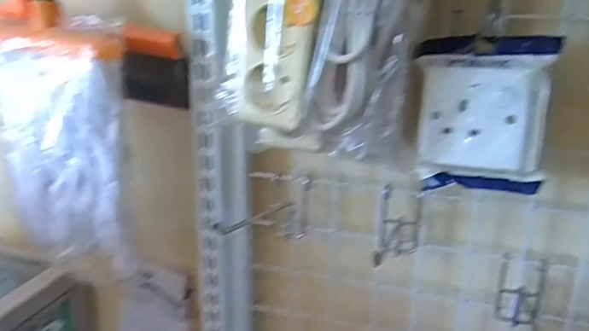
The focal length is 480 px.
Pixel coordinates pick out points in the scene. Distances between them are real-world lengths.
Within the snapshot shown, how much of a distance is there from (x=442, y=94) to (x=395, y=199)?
138 millimetres

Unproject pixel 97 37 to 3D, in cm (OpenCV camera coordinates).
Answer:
(-18.1, -11.8, 43.9)

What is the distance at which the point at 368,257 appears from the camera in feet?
1.752

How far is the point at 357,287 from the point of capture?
55.1cm

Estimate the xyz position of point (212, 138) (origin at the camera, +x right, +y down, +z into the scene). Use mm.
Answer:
(-90, -29, 520)

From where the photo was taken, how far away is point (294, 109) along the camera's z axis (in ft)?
1.215

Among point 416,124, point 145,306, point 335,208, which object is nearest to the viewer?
point 416,124

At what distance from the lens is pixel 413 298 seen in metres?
0.537

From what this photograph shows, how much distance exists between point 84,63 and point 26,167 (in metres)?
0.165

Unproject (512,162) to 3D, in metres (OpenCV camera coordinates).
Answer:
(0.182, -0.002, 0.399)

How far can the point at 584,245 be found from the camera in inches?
18.82

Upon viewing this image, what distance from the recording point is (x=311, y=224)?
1.782 feet

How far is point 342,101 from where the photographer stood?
0.379 m

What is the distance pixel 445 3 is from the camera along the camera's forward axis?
43.6 cm

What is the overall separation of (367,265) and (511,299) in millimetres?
151

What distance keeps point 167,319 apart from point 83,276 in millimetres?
198

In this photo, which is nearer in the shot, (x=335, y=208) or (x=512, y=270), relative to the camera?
(x=512, y=270)

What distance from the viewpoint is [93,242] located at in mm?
519

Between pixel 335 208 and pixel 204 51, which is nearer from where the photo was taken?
pixel 204 51

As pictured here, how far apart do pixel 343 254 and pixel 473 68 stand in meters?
0.249

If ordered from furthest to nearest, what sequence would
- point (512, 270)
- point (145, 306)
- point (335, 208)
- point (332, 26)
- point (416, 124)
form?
1. point (145, 306)
2. point (335, 208)
3. point (512, 270)
4. point (416, 124)
5. point (332, 26)

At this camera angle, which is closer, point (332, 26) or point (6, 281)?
point (332, 26)

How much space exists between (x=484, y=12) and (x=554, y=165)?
176 mm
